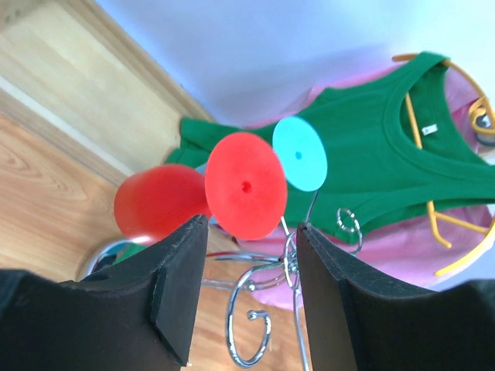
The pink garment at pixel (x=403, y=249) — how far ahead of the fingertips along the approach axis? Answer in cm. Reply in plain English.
The forward offset of the pink garment at pixel (x=403, y=249) from the gripper's fingertips along the tool axis is 11.2 cm.
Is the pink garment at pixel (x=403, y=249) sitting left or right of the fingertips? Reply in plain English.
Relative to the end effector, the pink garment at pixel (x=403, y=249) falls on the right.
